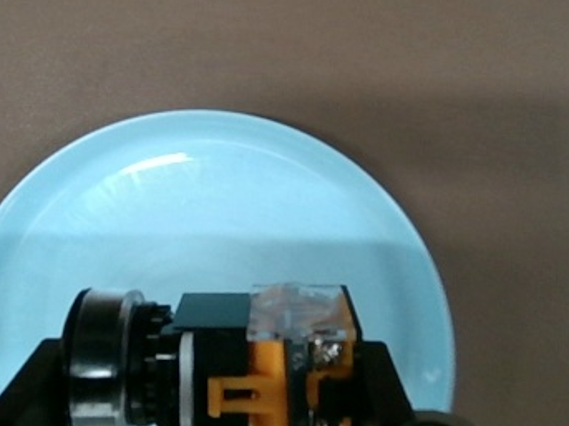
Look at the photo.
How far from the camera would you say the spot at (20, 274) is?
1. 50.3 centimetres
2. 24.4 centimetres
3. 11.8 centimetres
2.

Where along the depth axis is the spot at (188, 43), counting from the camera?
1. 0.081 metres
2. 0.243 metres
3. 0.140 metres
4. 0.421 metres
2.

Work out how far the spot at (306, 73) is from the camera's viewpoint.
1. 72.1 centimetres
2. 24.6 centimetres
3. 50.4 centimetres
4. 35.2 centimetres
2.

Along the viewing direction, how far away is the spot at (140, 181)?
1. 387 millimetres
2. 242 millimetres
2.

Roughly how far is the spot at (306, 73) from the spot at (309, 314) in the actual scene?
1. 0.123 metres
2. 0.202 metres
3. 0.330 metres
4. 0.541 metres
1.

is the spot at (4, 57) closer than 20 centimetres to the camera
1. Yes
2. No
2.

